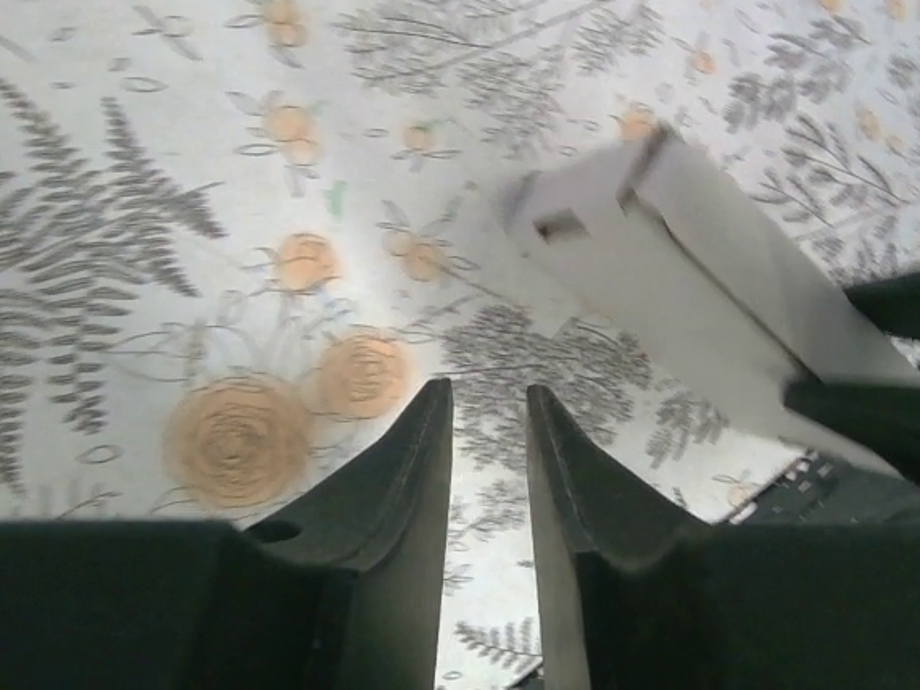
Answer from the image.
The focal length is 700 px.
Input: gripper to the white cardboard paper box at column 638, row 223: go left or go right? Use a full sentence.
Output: With respect to the fingers, the white cardboard paper box at column 638, row 223 is located on the right.
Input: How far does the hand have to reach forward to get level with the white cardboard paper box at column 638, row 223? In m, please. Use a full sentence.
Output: Measured along the approach axis, the fingertips are short of the white cardboard paper box at column 638, row 223 by 0.047 m.
